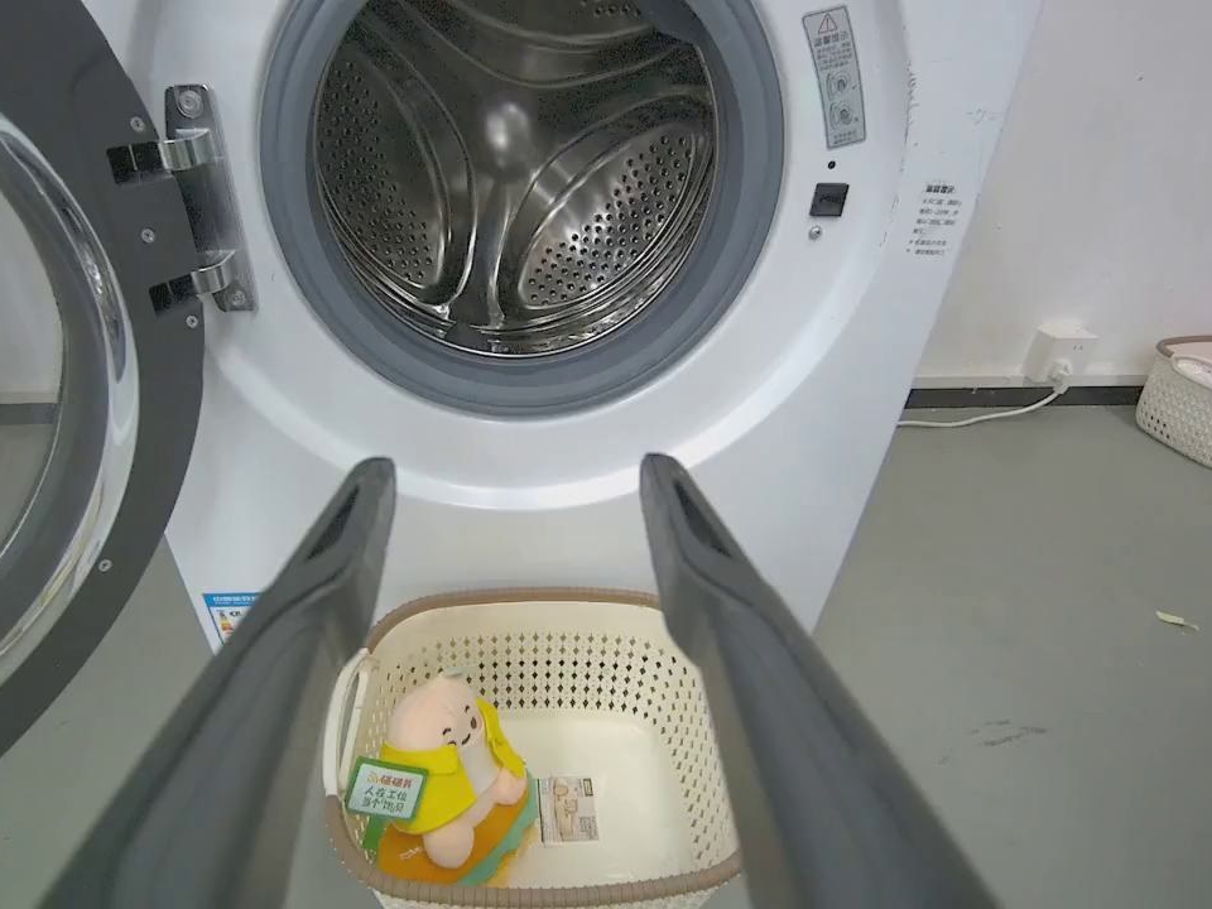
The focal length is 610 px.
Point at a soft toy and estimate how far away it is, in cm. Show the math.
Pixel: (445, 736)
Opposite edges: (393, 714), (491, 812)
Apparent size = √((491 - 393)² + (812 - 714)²) = 139 px
Actual size ≈ 10.4 cm
Depth = focal length · actual size / apparent size = 610 · 10.4 / 139 = 45.6 cm
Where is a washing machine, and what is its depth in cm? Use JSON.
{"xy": [192, 250], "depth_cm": 37.0}
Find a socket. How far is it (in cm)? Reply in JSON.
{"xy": [1062, 342], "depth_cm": 102.4}
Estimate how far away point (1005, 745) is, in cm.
58.2
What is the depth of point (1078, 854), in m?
0.496
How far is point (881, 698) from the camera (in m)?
0.625
